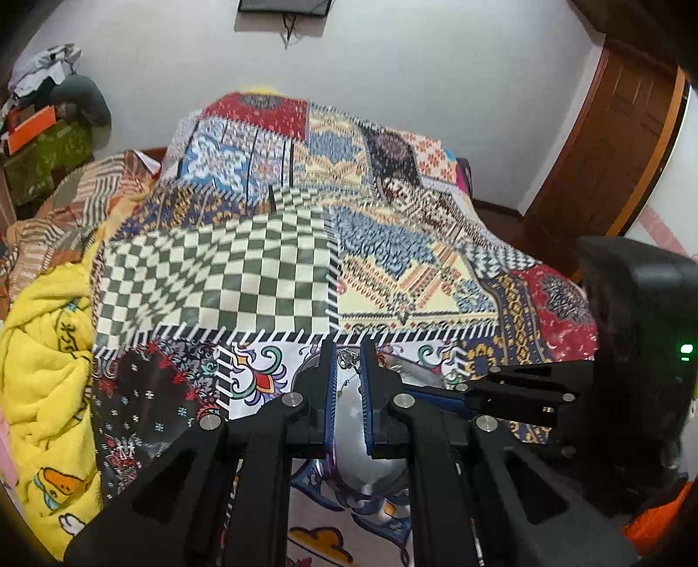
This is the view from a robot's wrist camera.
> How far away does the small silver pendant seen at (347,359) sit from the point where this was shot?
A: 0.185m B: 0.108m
A
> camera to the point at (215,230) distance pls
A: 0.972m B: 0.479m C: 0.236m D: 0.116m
C
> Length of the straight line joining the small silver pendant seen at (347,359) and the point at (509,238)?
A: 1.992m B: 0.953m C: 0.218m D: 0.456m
A
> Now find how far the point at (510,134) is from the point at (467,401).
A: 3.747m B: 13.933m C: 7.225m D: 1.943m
D
